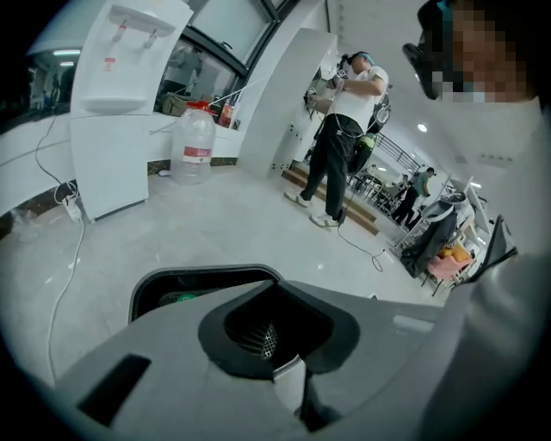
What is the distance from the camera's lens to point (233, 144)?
4.200 feet

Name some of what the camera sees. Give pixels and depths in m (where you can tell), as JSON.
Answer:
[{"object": "water dispenser", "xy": [116, 111]}, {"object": "water jug", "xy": [194, 145]}, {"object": "standing person", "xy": [340, 129], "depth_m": 0.856}]

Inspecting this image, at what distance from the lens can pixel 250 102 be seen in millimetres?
1126

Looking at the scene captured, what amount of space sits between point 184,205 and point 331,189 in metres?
1.058

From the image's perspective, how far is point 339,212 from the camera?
1.108 metres

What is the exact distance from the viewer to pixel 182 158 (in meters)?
0.652

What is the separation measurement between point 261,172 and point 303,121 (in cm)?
88.2

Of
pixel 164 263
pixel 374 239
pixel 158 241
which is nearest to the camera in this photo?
pixel 164 263

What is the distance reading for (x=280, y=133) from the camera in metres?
1.204

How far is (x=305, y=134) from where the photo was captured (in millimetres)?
1781

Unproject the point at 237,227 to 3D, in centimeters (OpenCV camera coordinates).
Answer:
(-20.0, 5.3, 66.5)

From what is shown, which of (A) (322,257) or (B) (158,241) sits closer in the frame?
(B) (158,241)

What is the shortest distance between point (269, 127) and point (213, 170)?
727 mm

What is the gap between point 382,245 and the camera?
156.1 cm

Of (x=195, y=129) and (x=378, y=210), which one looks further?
(x=378, y=210)

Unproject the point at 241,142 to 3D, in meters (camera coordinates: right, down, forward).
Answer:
(-0.393, -0.875, 1.367)

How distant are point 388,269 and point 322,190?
4.573 feet

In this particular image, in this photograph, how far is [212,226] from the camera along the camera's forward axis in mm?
597
